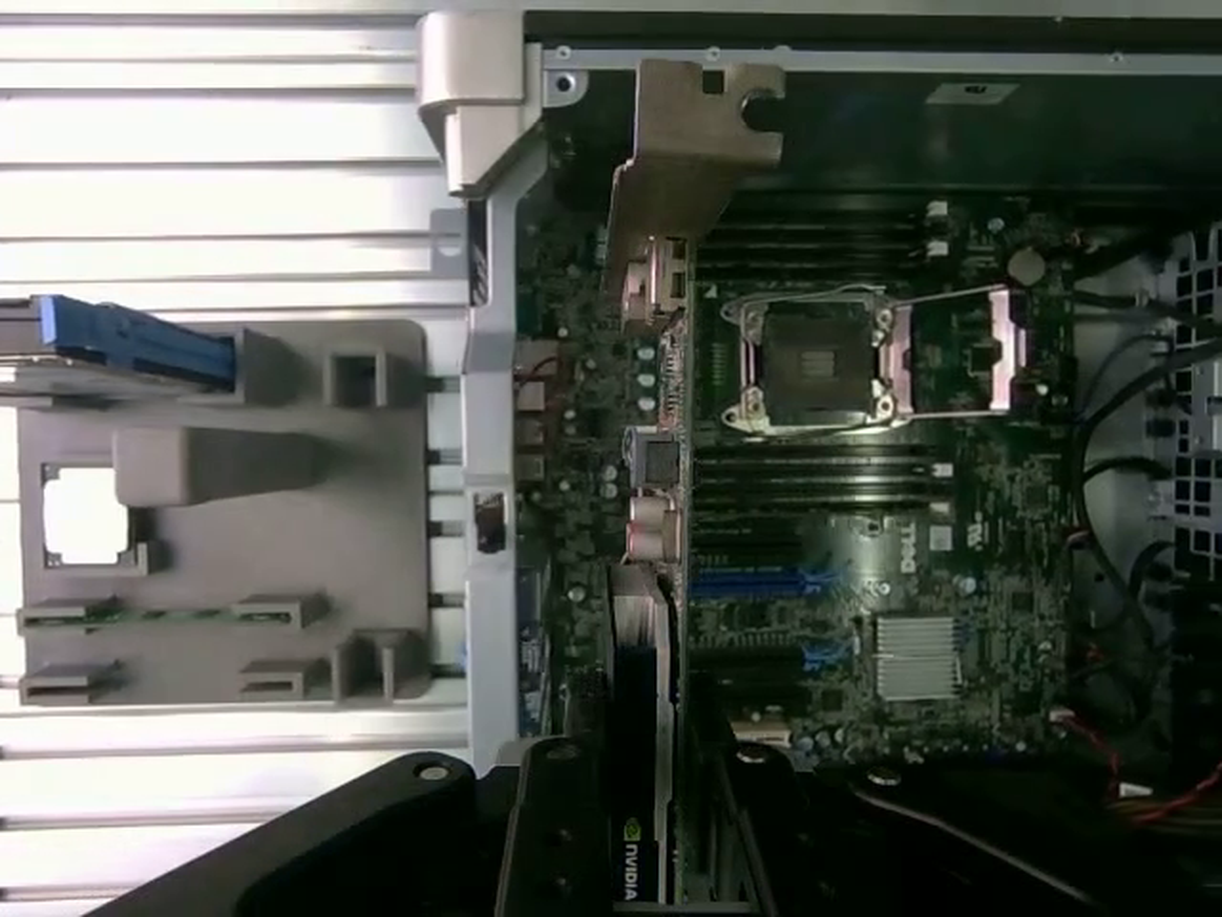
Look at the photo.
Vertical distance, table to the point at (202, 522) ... 0 millimeters
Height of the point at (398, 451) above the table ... 0 millimeters
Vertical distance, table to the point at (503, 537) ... 165 millimeters
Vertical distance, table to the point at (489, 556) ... 166 millimeters
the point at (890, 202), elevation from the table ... 19 millimeters
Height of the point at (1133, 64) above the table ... 162 millimeters
